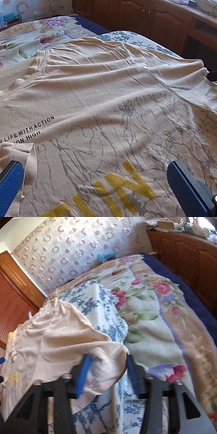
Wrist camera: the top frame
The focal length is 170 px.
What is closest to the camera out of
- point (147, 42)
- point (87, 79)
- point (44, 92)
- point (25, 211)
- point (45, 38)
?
point (25, 211)

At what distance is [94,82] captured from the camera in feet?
0.77

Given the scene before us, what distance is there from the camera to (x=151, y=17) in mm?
1222

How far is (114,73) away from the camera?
25.2cm

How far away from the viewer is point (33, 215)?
4.53 inches

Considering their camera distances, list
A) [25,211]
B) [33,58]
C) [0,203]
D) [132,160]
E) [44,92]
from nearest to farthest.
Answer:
1. [0,203]
2. [25,211]
3. [132,160]
4. [44,92]
5. [33,58]

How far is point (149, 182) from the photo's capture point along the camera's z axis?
0.15 m

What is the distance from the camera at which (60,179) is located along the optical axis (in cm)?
14.2

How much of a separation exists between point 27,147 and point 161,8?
135.3 centimetres

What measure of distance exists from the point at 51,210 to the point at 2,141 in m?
0.09

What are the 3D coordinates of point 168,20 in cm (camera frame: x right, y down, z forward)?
(46.2, -66.6, 113.3)

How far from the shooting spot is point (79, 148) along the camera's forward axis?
0.548 ft

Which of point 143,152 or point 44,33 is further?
point 44,33

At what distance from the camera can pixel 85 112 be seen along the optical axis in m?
0.20

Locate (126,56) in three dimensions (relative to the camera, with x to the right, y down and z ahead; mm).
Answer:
(32, -91, 294)

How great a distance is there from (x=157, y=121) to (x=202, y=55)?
1.23 meters

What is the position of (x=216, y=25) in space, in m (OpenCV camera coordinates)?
(0.730, -0.558, 0.894)

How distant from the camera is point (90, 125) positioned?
18.7 centimetres

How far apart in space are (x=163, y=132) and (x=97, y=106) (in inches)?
3.29

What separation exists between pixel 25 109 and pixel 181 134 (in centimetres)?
19.0

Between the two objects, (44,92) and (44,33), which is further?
(44,33)

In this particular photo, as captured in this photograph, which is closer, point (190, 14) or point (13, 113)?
point (13, 113)

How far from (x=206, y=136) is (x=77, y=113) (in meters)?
0.17
